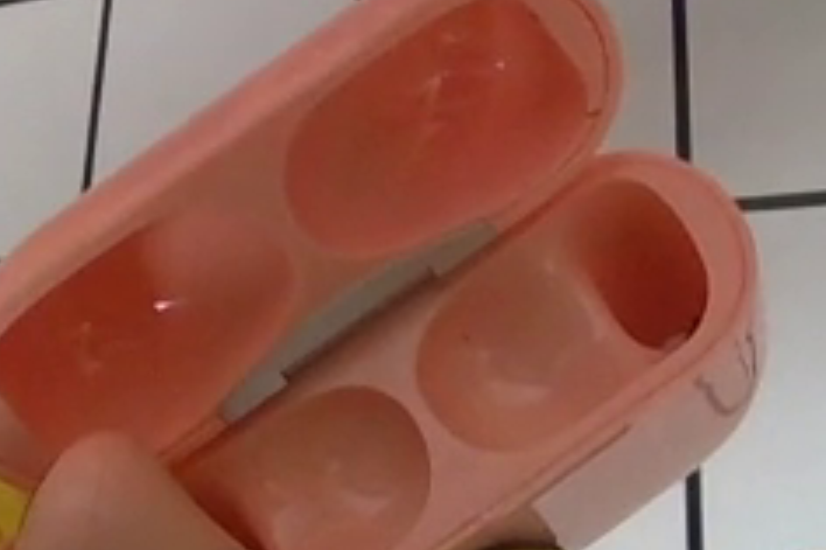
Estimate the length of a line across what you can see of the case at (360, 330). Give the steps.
Real size: about 4.2 cm
Endpoints: (207, 114), (512, 545)
Size in pixels = sqrt((512 - 207)^2 + (545 - 114)^2) = 528 px
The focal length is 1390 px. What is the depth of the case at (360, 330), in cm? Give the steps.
Depth = focal length * real size / size in pixels = 1390 * 4.2 / 528 = 11.1 cm
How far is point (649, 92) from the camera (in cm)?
37.9
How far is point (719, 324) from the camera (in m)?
0.107
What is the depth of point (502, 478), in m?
0.107
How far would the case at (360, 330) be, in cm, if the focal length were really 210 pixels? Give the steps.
Depth = focal length * real size / size in pixels = 210 * 4.2 / 528 = 1.7 cm
